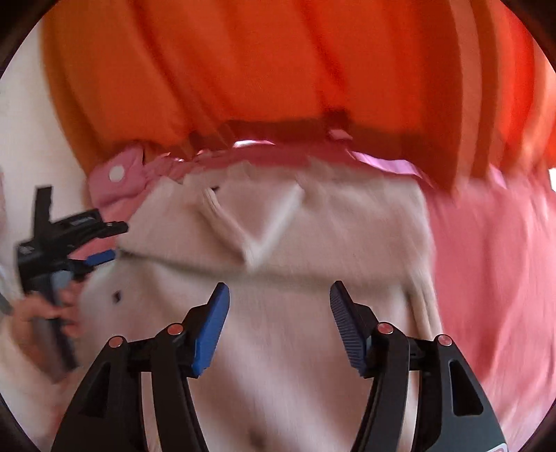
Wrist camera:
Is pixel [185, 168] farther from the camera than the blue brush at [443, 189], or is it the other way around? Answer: not found
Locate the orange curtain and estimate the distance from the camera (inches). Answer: [278, 70], 10.8 inches
